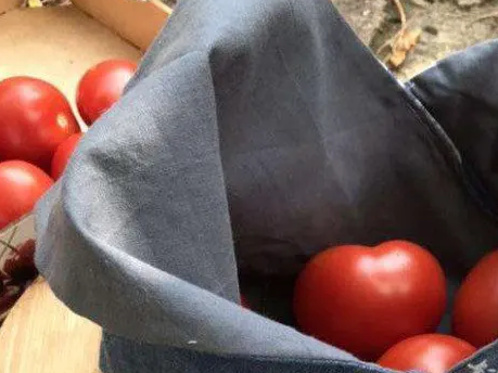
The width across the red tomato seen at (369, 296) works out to 6.1cm.
